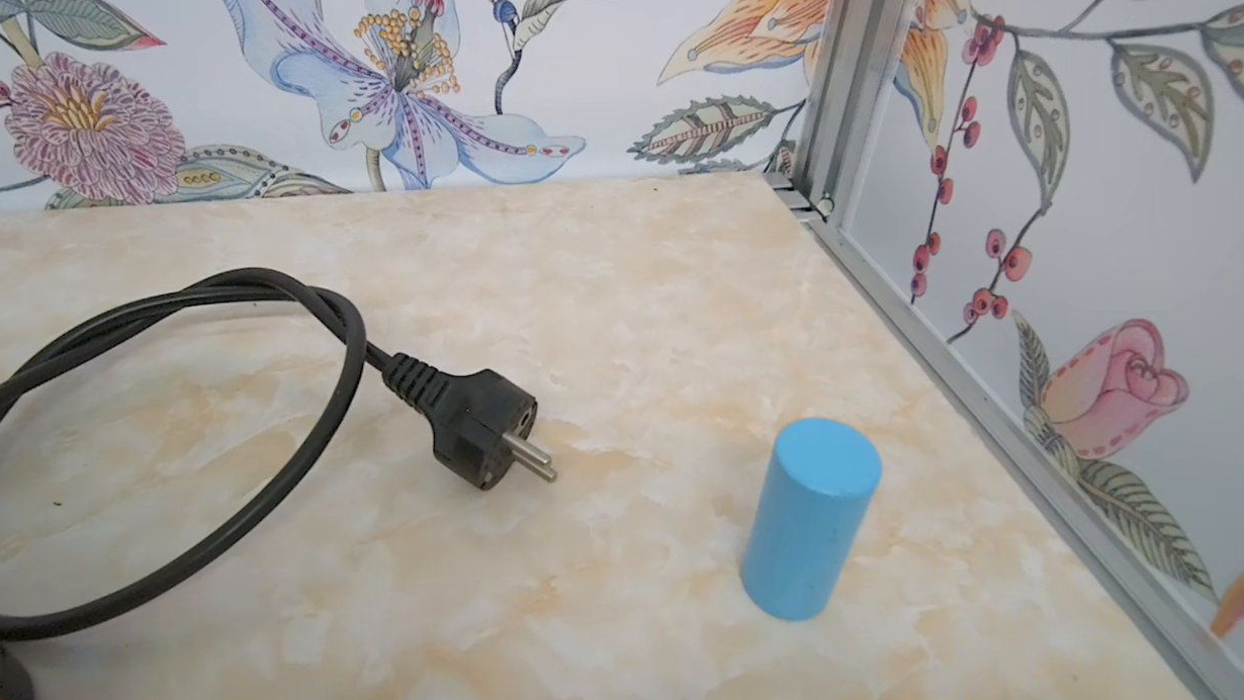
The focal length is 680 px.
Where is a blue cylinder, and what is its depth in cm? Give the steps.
Pixel: (824, 467)
Opposite edges: (764, 609), (843, 424)
Apparent span = √((843 - 764)² + (609 - 424)²) = 201 px
Physical span ≈ 6.1 cm
Depth = focal length × physical span / apparent span = 680 × 6.1 / 201 = 20.6 cm
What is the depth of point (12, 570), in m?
0.22
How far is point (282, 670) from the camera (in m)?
0.20
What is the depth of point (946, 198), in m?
0.40
